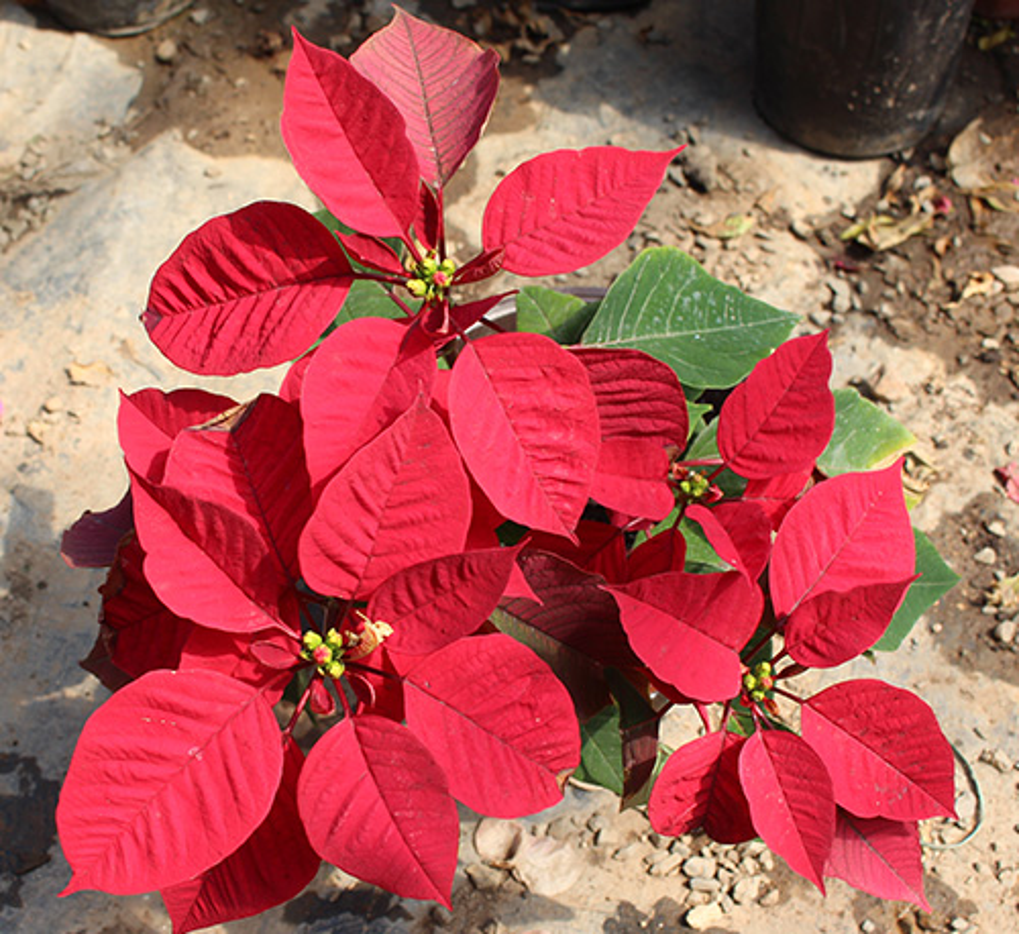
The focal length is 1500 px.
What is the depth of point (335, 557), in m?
0.562
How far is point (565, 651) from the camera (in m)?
0.628
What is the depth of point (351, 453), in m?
0.561
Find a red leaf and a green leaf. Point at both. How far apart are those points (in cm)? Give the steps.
Red leaf: at (168, 782), depth ≈ 53.8 cm
Green leaf: at (687, 321), depth ≈ 72.8 cm
Offset across the image ≈ 27.8 cm
Depth offset = 72.8 - 53.8 = 19.0 cm
Total distance = √(offset across the image² + depth offset²) = √(27.8² + 19.0²) = 33.7 cm
